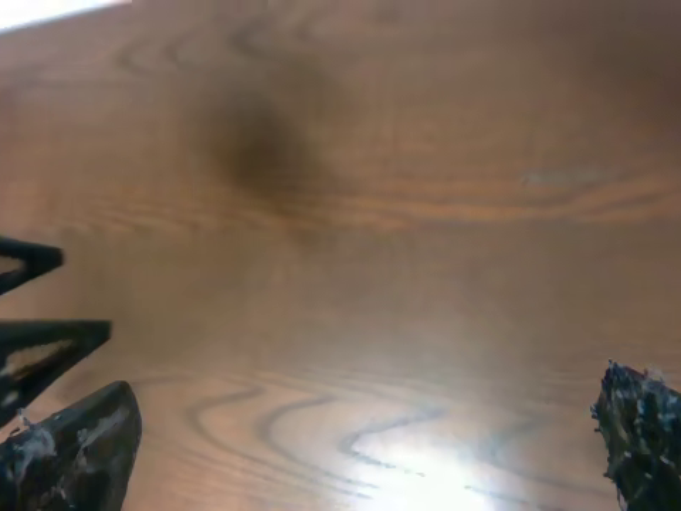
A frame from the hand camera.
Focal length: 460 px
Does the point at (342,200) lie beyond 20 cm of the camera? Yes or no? Yes
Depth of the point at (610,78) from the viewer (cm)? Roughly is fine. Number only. 42
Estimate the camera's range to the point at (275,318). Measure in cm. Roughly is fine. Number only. 51
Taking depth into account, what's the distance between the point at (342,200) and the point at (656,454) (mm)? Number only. 442
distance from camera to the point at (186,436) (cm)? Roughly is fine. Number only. 53
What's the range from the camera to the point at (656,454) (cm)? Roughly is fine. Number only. 7
